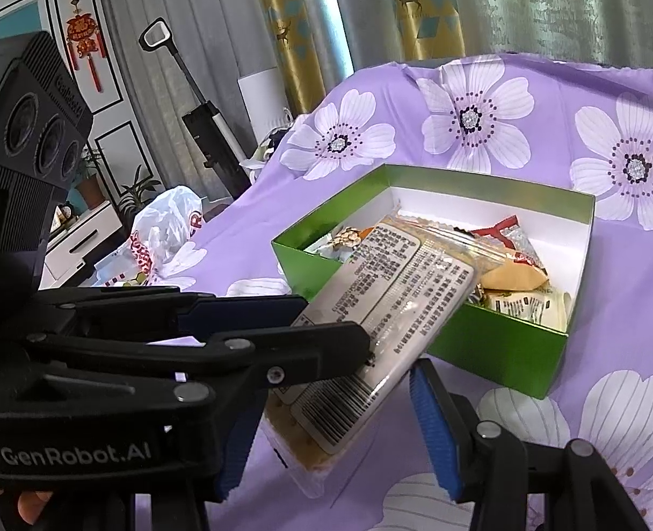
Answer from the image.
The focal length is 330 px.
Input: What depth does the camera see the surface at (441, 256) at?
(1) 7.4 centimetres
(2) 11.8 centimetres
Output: 2
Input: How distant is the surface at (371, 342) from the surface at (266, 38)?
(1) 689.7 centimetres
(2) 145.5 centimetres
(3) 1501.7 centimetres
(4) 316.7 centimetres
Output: 2
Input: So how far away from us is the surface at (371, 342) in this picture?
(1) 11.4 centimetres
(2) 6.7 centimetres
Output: 1
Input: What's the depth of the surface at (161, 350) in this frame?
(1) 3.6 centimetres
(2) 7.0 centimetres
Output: 2
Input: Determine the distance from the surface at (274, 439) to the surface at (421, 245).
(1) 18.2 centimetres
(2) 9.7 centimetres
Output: 2
